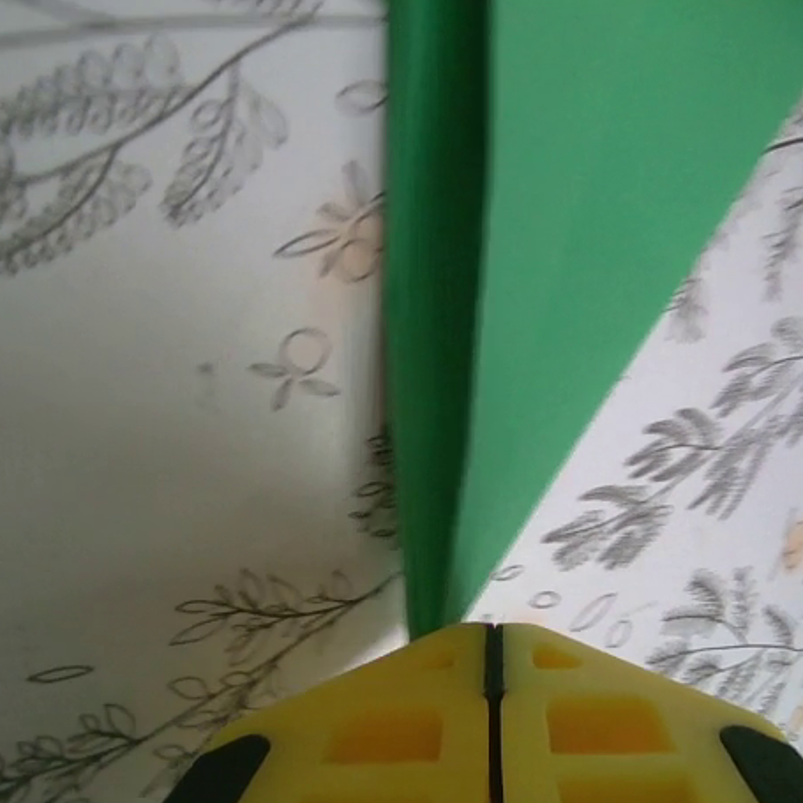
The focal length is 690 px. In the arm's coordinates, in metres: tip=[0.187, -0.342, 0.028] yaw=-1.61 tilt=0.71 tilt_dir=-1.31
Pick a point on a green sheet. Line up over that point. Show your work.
Green sheet: at (583, 186)
Where the gripper would land: (464, 633)
Error right in the picture ≈ 0.021 m
Error up in the picture ≈ 0.062 m
Picture right, in the arm's axes = (cos(yaw), sin(yaw)) = (cos(-1.61), sin(-1.61)) = (-0.039, -0.999)
Picture up, in the arm's axes = (-sin(yaw), cos(yaw)) = (0.999, -0.039)
Move = error right * picture right + error up * picture up = 0.021 * (-0.039, -0.999) + 0.062 * (0.999, -0.039) = (0.061, -0.023) m
New position = tip + move = (0.187, -0.342) + (0.061, -0.023) = (0.248, -0.365) m
Distance to move = sqrt(0.061^2 + (-0.023)^2) = 0.065 m
Lined up to begin with (within 0.02 m)? 0.065 >= 0.02, so no
